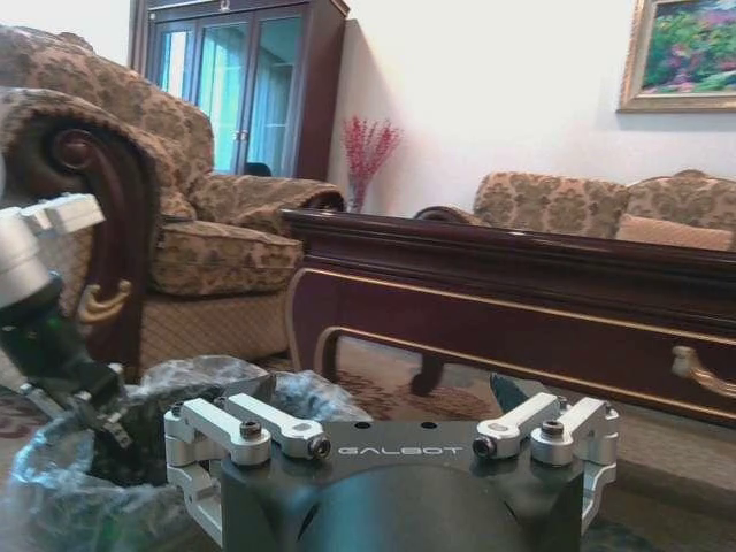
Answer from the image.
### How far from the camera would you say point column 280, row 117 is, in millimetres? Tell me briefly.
The z-distance from the camera to point column 280, row 117 is 3037 mm.

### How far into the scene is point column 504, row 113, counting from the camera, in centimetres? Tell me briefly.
Along the camera's viewing axis, point column 504, row 113 is 272.7 cm out.

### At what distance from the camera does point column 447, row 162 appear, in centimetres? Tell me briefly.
Point column 447, row 162 lies at roughly 288.1 cm from the camera.

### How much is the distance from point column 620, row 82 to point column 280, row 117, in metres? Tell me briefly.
The straight-line distance between point column 620, row 82 and point column 280, row 117 is 2.063 m.

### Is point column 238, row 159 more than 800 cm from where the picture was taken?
no

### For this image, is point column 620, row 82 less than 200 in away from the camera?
yes

